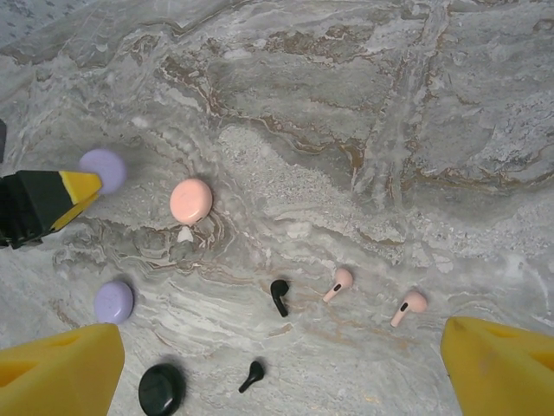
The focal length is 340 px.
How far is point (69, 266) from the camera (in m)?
0.439
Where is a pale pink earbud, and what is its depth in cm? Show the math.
Location: (414, 302)
Opposite edges: (394, 313), (424, 297)
Size in the image = √((424 − 394)² + (313 − 297)²) = 34 px
True size ≈ 2.6 cm
Distance from the camera = focal length × true size ÷ size in the image = 340 × 2.6 ÷ 34 = 26.0 cm
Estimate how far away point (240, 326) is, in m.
0.321
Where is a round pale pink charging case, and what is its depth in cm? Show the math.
Location: (191, 199)
Opposite edges: (171, 213), (209, 188)
Size in the image = √((209 − 171)² + (213 − 188)²) = 45 px
True size ≈ 4.9 cm
Distance from the camera = focal length × true size ÷ size in the image = 340 × 4.9 ÷ 45 = 37.0 cm
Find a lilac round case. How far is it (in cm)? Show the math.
Location: (102, 162)
Opposite edges: (90, 151), (119, 186)
Size in the image = √((119 − 90)² + (186 − 151)²) = 45 px
True size ≈ 4.7 cm
Distance from the camera = focal length × true size ÷ size in the image = 340 × 4.7 ÷ 45 = 35.5 cm
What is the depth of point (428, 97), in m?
0.295
